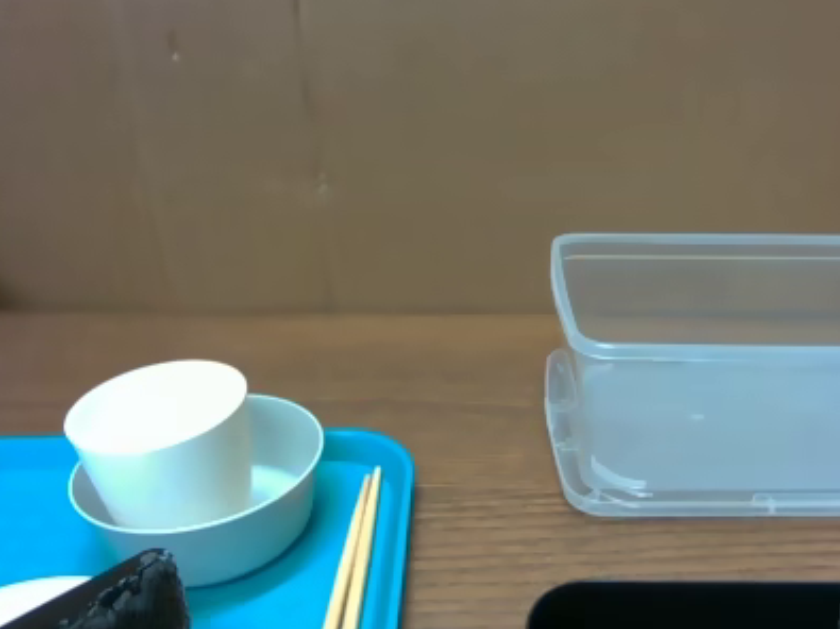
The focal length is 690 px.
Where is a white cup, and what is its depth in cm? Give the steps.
Position in the image: (156, 426)
Edges: (151, 366), (166, 529)
Apparent size = √((166 − 151)² + (529 − 366)²) = 164 px
Physical size ≈ 8.0 cm
Distance from the camera = focal length × physical size / apparent size = 690 × 8.0 / 164 = 33.7 cm
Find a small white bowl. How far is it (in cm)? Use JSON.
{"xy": [222, 549], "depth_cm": 32.0}
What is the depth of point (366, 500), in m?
0.387
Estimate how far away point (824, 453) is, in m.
0.380
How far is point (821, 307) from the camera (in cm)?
51.8
